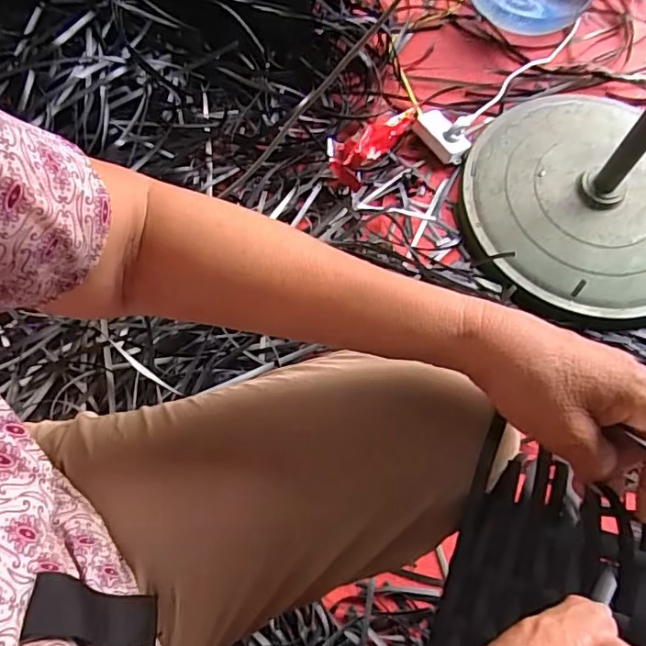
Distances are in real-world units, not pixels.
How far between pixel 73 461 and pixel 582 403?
1.089 ft

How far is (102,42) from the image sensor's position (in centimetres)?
91.4

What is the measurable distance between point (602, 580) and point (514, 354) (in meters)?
0.14

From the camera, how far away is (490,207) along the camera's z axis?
3.020 feet

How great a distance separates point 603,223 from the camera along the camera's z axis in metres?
0.90

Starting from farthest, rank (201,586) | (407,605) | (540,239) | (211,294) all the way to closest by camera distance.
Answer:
(540,239)
(407,605)
(201,586)
(211,294)

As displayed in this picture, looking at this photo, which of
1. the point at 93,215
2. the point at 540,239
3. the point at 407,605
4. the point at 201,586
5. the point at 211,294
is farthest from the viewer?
the point at 540,239

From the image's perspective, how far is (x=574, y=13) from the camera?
3.593ft

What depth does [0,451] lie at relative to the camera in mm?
223

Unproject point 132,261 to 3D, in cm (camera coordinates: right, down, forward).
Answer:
(-11.1, -3.5, 31.1)

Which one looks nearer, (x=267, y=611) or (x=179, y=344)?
(x=267, y=611)

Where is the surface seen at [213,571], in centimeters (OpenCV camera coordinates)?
(-7.3, 16.5, 35.2)

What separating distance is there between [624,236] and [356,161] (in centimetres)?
45.6

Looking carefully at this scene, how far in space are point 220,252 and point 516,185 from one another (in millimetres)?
759

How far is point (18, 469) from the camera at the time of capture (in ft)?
0.76

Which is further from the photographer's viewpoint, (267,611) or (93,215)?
(267,611)

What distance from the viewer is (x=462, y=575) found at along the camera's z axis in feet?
1.12

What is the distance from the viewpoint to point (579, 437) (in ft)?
0.91

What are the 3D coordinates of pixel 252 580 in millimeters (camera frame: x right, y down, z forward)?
(-47, 174, 357)

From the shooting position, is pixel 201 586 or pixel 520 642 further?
pixel 201 586

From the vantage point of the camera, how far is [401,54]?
3.607 feet

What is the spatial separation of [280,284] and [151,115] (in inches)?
29.89

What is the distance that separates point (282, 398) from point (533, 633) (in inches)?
7.96
